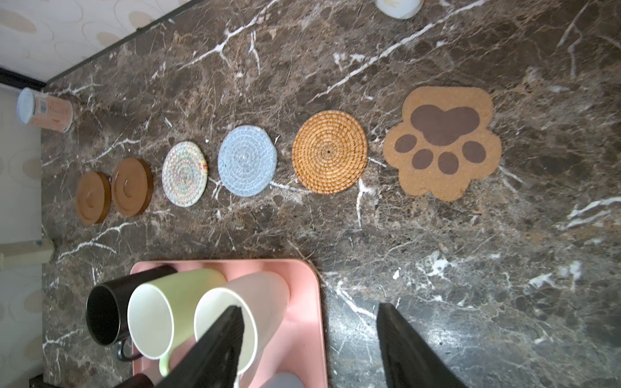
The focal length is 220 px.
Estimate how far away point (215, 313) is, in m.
0.26
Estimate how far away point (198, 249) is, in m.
0.38
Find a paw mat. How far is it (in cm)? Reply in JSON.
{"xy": [441, 141], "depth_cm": 24.8}
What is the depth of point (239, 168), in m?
0.34
